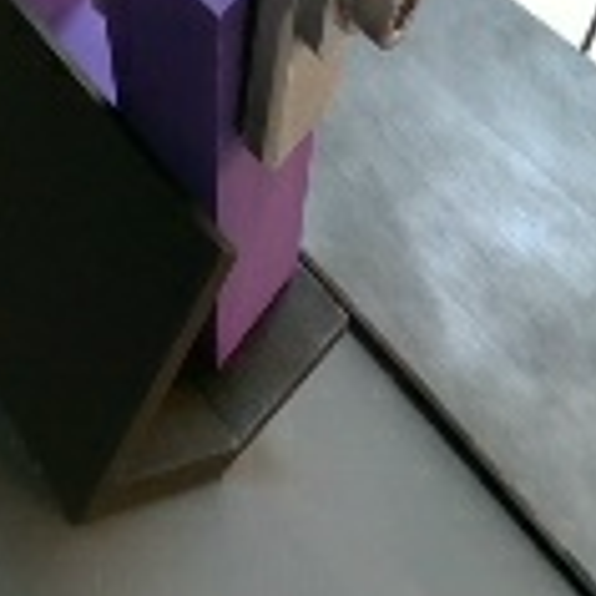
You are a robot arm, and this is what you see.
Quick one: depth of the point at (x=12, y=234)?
Maybe 15.2 cm.

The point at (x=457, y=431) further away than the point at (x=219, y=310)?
yep

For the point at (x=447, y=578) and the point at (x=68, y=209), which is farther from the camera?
The point at (x=447, y=578) lies farther out.

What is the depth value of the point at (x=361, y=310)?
The point at (x=361, y=310) sits about 37.1 cm away.

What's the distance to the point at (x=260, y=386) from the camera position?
Around 20.3 cm.

